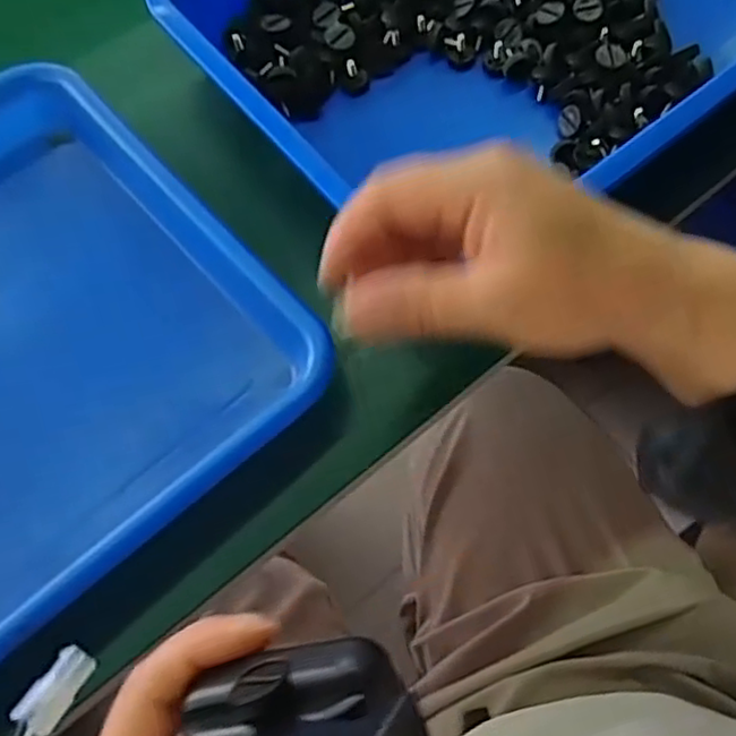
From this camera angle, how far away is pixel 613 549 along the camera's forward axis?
0.487 meters

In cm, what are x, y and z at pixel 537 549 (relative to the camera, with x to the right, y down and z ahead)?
(12.1, 12.8, 50.5)

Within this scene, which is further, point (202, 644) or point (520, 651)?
point (520, 651)

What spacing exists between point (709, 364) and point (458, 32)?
0.258 metres

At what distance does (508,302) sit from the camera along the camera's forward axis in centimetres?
23.5

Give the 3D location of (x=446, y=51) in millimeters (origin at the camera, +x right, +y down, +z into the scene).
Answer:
(47, -180, 408)

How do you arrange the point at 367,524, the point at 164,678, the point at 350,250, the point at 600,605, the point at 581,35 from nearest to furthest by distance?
the point at 164,678, the point at 350,250, the point at 581,35, the point at 600,605, the point at 367,524

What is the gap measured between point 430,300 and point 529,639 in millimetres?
324

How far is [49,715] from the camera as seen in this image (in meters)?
0.245

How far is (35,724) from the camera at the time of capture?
0.242m

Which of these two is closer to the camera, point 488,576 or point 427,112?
point 427,112

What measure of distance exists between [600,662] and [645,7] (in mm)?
380

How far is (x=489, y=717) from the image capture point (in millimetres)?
384

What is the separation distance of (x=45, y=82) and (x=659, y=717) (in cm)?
44.8

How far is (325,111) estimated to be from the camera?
16.01 inches

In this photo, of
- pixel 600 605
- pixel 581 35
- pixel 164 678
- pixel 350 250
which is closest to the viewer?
pixel 164 678

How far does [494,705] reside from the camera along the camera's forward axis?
39.1cm

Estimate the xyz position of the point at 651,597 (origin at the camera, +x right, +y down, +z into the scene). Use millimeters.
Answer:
(192, 154, 472)

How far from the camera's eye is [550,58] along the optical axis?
0.391 m

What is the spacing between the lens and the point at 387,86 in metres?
0.415

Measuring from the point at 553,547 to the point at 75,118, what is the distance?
39.1 centimetres

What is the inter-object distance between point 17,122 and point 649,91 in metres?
0.335

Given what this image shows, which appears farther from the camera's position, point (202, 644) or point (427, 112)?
point (427, 112)
